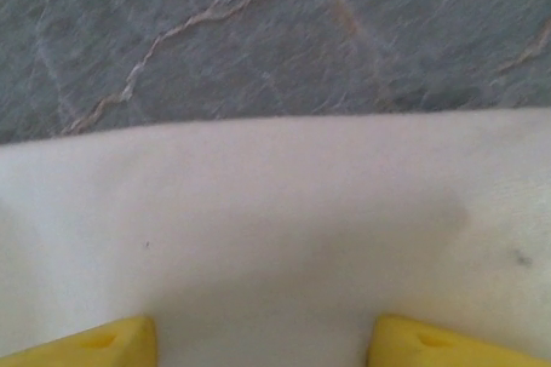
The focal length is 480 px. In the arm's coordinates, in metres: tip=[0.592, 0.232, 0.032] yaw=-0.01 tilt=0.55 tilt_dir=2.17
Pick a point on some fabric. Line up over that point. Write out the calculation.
Fabric: at (263, 236)
Where the gripper would land: (275, 327)
Error right in the picture ≈ -0.003 m
Error up in the picture ≈ 0.019 m
Picture right, in the arm's axes = (cos(yaw), sin(yaw)) = (cos(-0.01), sin(-0.01)) = (1.000, -0.010)
Picture up, in the arm's axes = (-sin(yaw), cos(yaw)) = (0.010, 1.000)
Move = error right · picture right + error up · picture up = -0.003 · (1.000, -0.010) + 0.019 · (0.010, 1.000) = (-0.003, 0.019) m
Goal = tip + move = (0.592, 0.232) + (-0.003, 0.019) = (0.589, 0.251) m
Distance to move = √((-0.003)² + 0.019²) = 0.019 m
Lined up before moving (within 0.02 m)? 0.019 < 0.02, so yes
